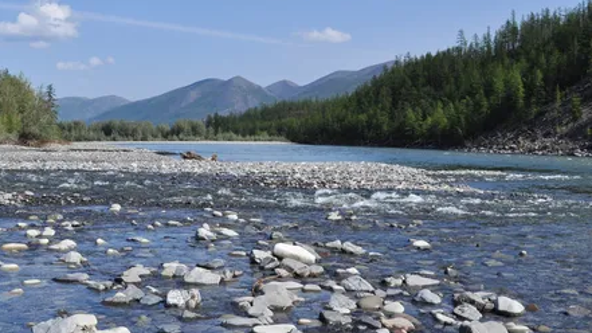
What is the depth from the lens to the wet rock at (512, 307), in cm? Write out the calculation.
Edges: (494, 301), (525, 312)
Physical size across the view: about 39.6 cm
Size in pixels = sqrt((525 - 494)^2 + (312 - 301)^2) = 33 px
Focal length: about 600 px
Distance from the camera = focal length * physical size / size in pixels = 600 * 39.6 / 33 = 720.0 cm
